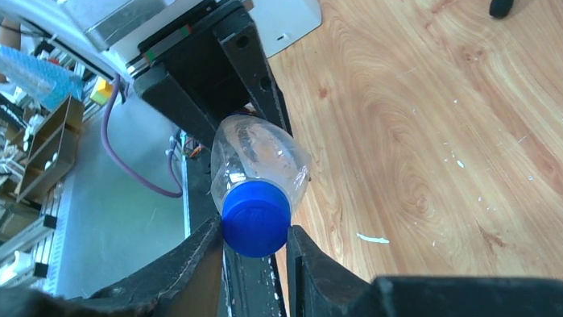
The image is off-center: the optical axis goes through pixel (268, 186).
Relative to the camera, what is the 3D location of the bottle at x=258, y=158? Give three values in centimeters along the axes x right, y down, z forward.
-0.5, -1.4, 17.2
